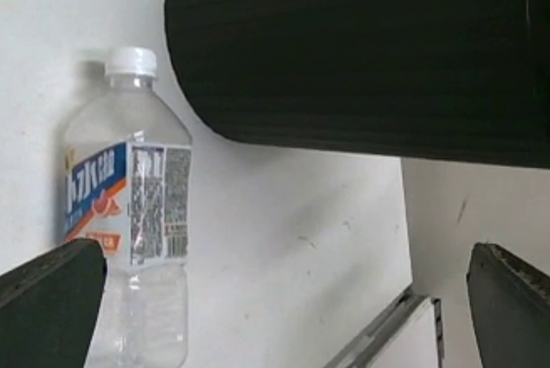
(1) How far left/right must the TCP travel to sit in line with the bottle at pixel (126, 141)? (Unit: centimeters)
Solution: left by 9.5 cm
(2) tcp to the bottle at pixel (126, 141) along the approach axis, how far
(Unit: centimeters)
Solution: about 16.5 cm
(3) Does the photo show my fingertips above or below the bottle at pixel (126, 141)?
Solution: below
